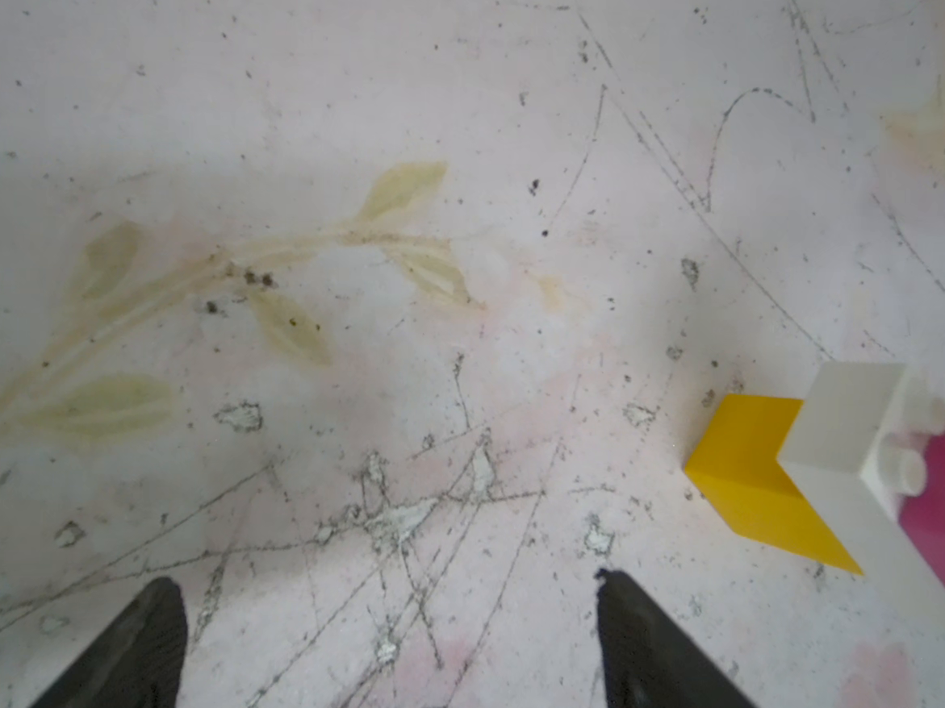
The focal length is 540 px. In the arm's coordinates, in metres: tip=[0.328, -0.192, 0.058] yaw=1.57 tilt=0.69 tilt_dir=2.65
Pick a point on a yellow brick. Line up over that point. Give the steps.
Yellow brick: pixel (737, 476)
Where the gripper would land: (329, 541)
Gap right in the image ≈ 0.117 m
Gap up in the image ≈ 0.010 m
Image right, in the arm's axes = (cos(yaw), sin(yaw)) = (cos(1.57), sin(1.57)) = (0.001, 1.000)
Image up, in the arm's axes = (-sin(yaw), cos(yaw)) = (-1.000, 0.001)
Move = gap right × image right + gap up × image up = 0.117 × (0.001, 1.000) + 0.010 × (-1.000, 0.001) = (-0.010, 0.117) m
New position = tip + move = (0.328, -0.192) + (-0.010, 0.117) = (0.318, -0.075) m
Distance to move = √((-0.010)² + 0.117²) = 0.117 m
Lined up to begin with (within 0.02 m)? 0.117 ≥ 0.02, so no
